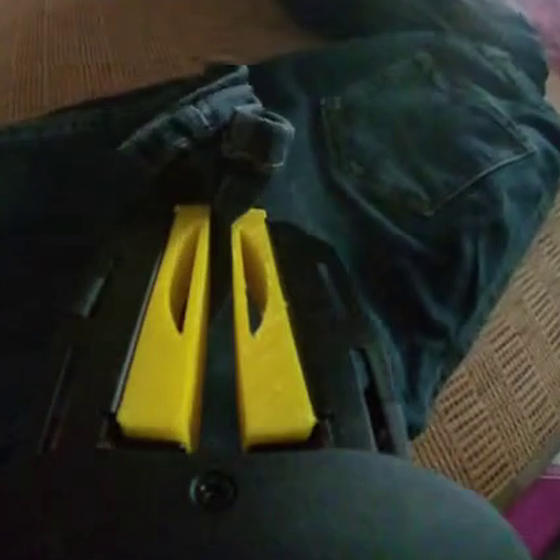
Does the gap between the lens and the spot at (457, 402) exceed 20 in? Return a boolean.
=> False
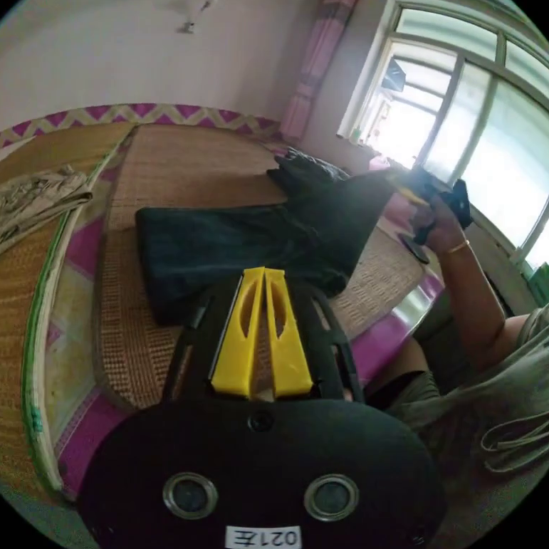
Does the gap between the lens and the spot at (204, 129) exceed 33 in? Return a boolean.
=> True
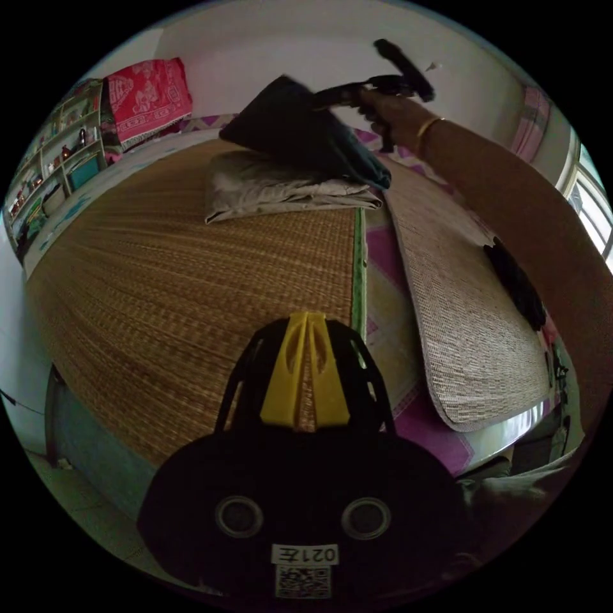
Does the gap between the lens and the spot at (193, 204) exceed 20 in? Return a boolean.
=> False
